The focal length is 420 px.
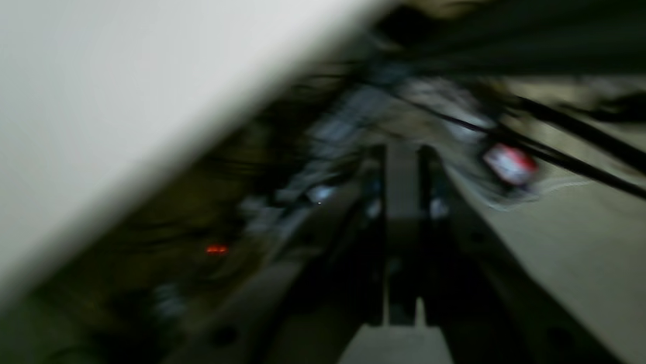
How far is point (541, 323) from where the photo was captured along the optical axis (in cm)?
5.8

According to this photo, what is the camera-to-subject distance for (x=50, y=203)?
17.1 centimetres

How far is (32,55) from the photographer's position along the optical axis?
158 millimetres

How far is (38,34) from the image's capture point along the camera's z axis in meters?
0.156

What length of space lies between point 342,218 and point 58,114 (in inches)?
4.76

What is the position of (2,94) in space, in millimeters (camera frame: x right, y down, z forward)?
(-105, -29, 162)

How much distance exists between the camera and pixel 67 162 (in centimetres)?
16.7

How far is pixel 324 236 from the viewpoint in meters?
0.086

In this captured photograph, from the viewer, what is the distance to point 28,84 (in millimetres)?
160

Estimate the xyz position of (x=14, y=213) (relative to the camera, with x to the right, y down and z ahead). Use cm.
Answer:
(-10.9, 1.2, 17.3)

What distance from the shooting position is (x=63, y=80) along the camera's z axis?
0.159 meters

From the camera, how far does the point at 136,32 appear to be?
0.503 ft

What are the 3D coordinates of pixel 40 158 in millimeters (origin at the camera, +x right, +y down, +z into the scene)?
(-97, -8, 167)
